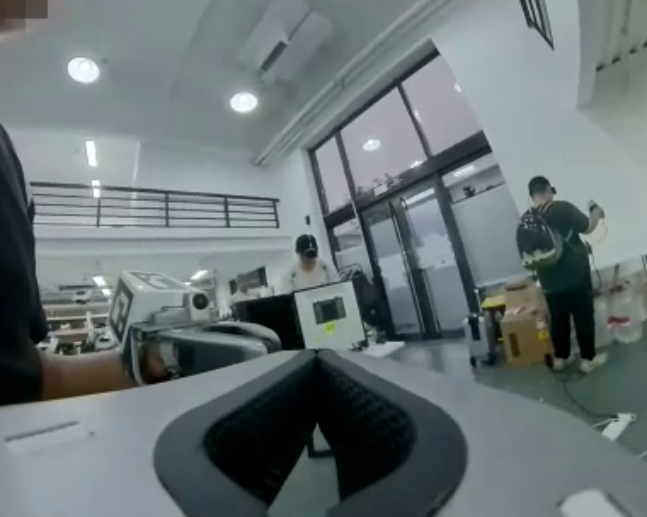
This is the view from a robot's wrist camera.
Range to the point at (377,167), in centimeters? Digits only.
456.3
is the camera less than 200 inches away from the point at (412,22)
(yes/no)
Yes
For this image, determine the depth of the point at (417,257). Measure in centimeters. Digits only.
414.7
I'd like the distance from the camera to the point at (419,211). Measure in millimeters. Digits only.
4028
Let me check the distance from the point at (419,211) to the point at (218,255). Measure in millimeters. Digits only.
4094
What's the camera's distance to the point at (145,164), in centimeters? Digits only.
474.7
